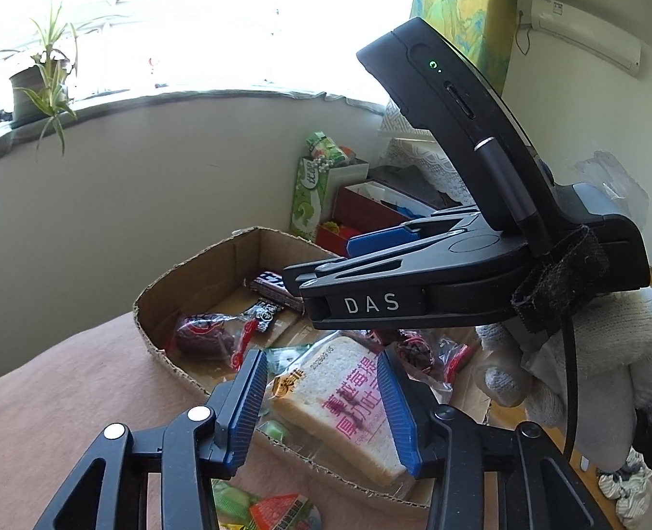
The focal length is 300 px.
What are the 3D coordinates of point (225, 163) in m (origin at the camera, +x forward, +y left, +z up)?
(0.663, 0.243, 0.248)

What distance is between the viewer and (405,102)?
8.4 centimetres

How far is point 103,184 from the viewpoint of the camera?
45.8cm

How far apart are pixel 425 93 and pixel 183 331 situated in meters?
0.220

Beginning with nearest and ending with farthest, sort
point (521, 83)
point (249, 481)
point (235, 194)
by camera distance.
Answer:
point (249, 481), point (235, 194), point (521, 83)

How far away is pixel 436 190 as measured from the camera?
103.6cm

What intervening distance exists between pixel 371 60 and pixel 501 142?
51 millimetres

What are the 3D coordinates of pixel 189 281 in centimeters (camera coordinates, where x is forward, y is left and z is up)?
(24.7, 12.3, -1.4)

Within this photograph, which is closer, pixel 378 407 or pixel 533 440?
pixel 533 440

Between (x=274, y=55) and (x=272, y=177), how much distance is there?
40.52 inches

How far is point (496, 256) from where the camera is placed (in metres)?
0.072

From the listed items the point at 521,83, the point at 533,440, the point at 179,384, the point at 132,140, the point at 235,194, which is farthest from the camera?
the point at 521,83

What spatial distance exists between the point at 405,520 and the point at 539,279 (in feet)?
0.617

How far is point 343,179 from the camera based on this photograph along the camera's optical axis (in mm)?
829

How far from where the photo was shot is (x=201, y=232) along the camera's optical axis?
71.1 cm

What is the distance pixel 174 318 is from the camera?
241mm

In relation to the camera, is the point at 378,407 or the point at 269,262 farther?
the point at 269,262

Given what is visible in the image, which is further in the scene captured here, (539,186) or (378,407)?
(378,407)

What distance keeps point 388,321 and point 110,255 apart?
66.8 centimetres

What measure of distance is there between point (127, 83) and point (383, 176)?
111.2 centimetres

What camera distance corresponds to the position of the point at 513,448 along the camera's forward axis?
0.055 meters

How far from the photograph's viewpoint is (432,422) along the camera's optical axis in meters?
0.069

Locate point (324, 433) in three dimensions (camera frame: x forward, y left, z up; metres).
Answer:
(0.167, 0.001, -0.106)
